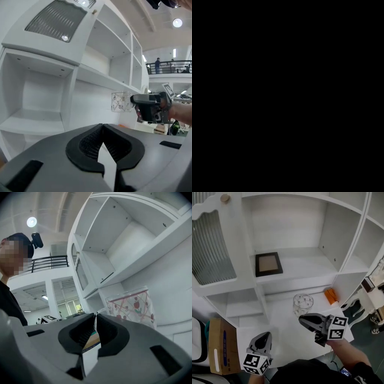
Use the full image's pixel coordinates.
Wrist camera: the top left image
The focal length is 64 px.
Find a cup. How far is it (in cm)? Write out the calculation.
Position in the image: (121, 102)
Opposite edges: (122, 91), (122, 111)
Size in pixels = 111 - 91 = 20 px
True size: about 7.2 cm
Depth = focal length * true size / size in pixels = 64 * 7.2 / 20 = 23.0 cm
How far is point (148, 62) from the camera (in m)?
3.441
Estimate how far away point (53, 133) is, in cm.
17.3
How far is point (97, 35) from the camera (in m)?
0.364
